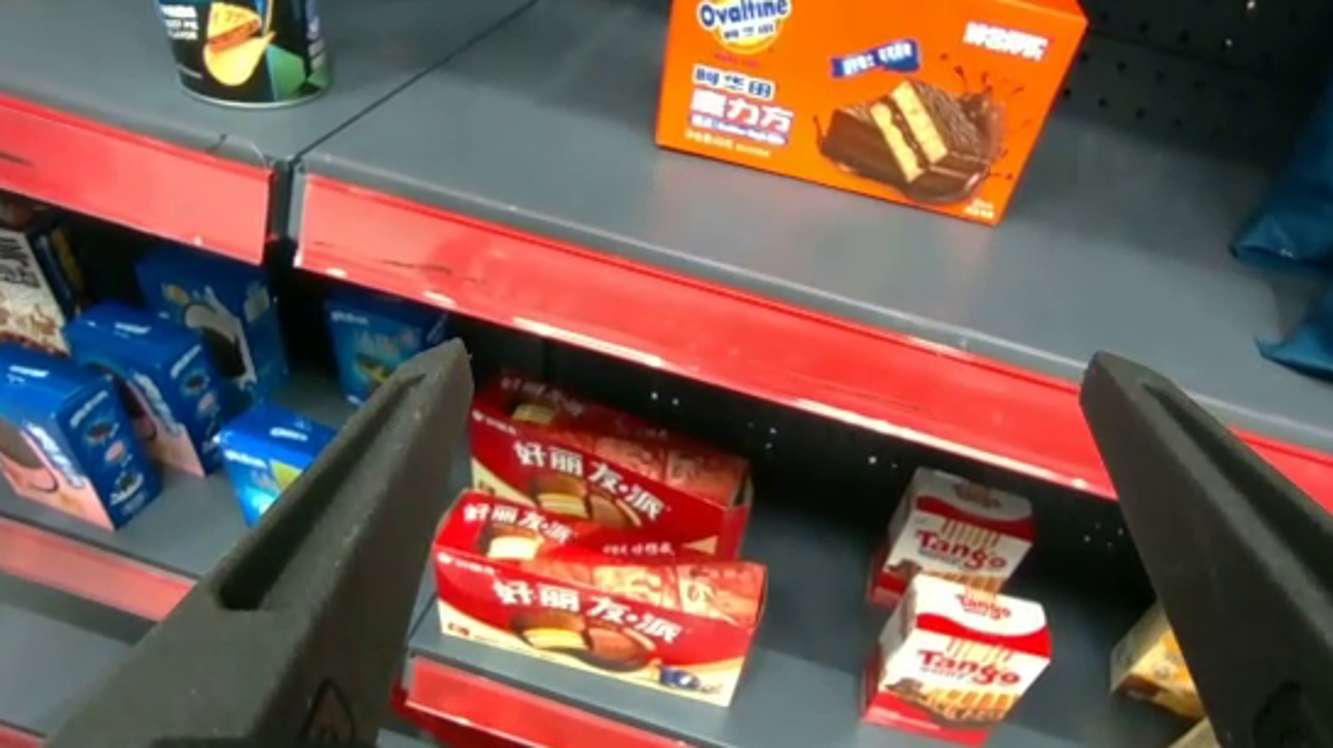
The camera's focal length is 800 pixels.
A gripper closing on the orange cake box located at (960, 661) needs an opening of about 0.112 meters.
